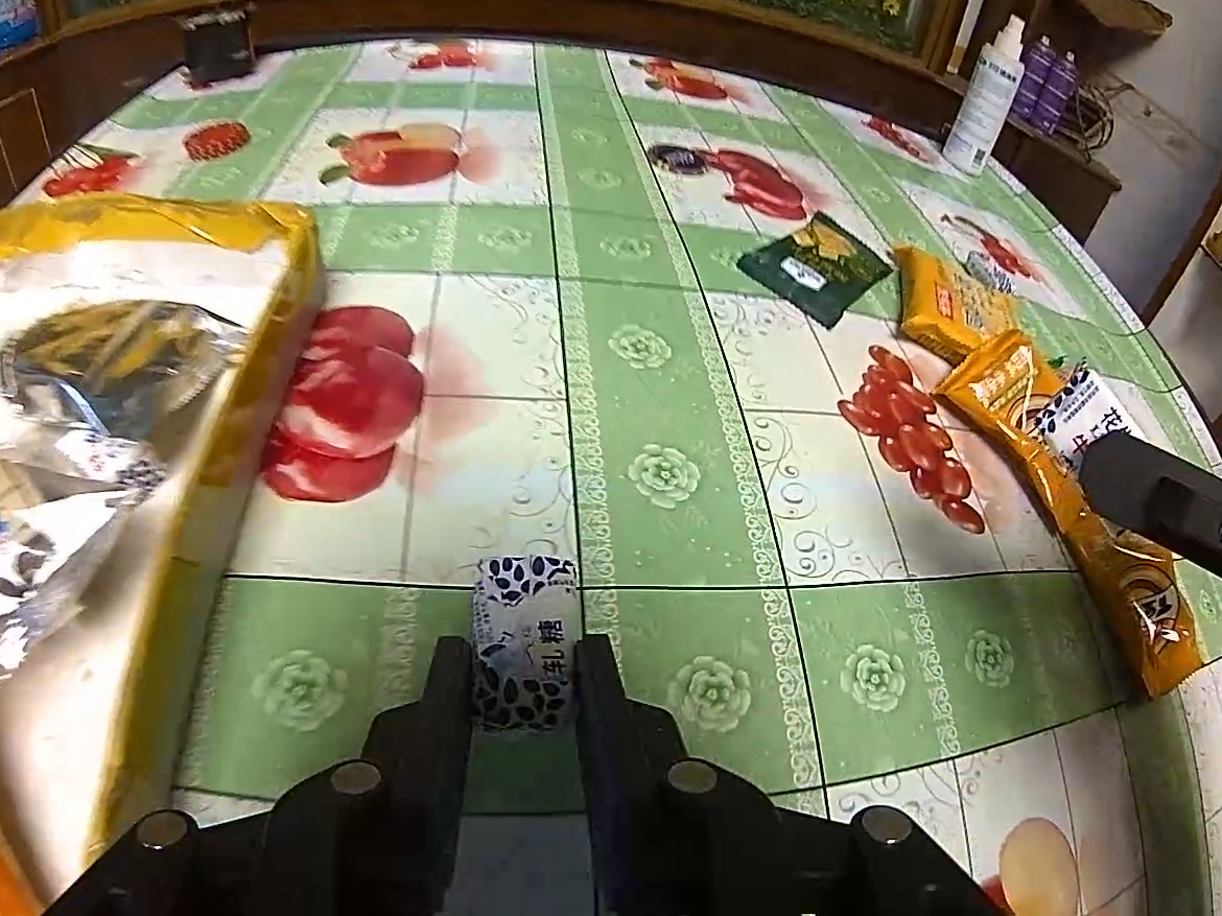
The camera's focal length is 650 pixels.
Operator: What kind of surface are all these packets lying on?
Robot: They are on a table covered with a green and white checked cloth printed with red fruit.
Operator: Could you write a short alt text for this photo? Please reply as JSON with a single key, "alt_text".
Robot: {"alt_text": "A black gripper around a small white wrapped sweet on a table covered with a green and white fruit-print cloth, with other snack packets nearby."}
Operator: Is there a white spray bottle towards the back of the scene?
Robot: Yes, at the back right.
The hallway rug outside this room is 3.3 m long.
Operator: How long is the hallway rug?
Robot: The hallway rug is 3.3 m long.
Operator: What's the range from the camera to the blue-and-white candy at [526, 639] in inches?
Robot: 4.8 in
